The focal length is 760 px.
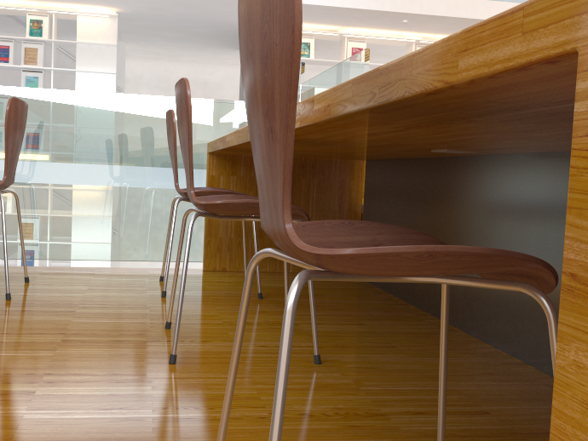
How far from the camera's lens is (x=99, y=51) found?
355 inches

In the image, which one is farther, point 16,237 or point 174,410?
point 16,237

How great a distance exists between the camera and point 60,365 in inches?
68.8

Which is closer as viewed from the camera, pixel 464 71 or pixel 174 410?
pixel 464 71

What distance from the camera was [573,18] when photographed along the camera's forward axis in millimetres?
513

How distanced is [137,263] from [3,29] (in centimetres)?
454

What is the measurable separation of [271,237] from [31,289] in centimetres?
210

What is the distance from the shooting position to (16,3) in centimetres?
885

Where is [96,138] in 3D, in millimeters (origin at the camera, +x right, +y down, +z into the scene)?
(-902, -376, 3446)

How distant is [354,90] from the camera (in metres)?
1.04

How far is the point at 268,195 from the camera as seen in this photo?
2.96ft

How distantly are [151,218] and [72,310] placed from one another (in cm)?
115

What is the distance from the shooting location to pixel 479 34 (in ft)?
2.16

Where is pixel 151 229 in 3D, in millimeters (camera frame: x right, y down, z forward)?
(-671, 42, 3541)

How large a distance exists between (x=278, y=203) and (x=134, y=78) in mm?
12819

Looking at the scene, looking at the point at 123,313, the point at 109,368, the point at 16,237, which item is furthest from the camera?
the point at 16,237

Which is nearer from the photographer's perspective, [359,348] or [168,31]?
[359,348]

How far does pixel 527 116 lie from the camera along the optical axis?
0.99 meters

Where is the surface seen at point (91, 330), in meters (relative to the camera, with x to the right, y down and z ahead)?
(-0.58, 0.31, 2.14)

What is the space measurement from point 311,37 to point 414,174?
23.0 ft

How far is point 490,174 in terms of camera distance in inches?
88.9

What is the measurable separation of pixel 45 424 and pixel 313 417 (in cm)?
50

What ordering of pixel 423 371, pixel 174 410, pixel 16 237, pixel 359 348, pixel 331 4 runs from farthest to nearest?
pixel 331 4 → pixel 16 237 → pixel 359 348 → pixel 423 371 → pixel 174 410
